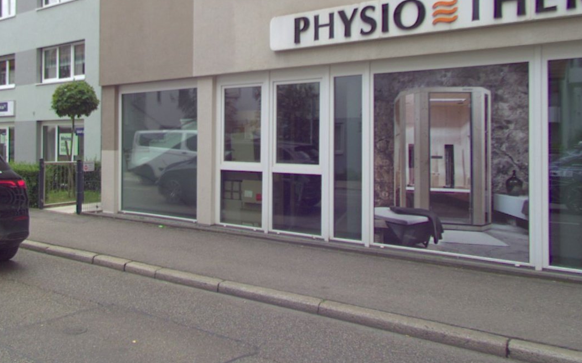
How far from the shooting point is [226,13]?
8.86 metres

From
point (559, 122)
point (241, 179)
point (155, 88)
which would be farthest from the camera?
point (155, 88)

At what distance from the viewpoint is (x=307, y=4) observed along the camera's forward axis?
8.11 metres

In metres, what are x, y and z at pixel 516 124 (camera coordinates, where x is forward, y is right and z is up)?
(7.07, 2.60, 0.68)

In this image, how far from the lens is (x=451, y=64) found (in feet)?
24.2

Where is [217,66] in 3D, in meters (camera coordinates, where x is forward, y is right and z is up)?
(8.99, -1.21, 1.85)

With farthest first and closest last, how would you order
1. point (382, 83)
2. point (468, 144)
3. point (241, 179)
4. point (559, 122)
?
1. point (241, 179)
2. point (382, 83)
3. point (468, 144)
4. point (559, 122)

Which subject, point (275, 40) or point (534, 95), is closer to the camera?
point (534, 95)

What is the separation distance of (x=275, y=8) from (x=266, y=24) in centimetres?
27

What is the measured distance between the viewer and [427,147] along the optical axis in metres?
7.59

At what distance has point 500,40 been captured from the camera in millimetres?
6883

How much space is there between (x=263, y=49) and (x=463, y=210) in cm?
361

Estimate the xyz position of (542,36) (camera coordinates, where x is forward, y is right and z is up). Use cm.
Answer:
(668, 276, 160)

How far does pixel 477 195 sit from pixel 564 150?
3.49 ft

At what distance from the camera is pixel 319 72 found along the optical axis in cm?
829

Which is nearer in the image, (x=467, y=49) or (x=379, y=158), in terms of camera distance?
(x=467, y=49)

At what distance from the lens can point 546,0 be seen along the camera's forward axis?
6642mm

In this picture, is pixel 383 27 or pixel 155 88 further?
pixel 155 88

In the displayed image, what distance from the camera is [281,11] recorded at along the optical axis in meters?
8.33

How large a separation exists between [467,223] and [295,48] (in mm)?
3267

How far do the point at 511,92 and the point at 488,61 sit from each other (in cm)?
44

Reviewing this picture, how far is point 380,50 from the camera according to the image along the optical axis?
7607 millimetres

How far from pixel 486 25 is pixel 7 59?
63.2 ft
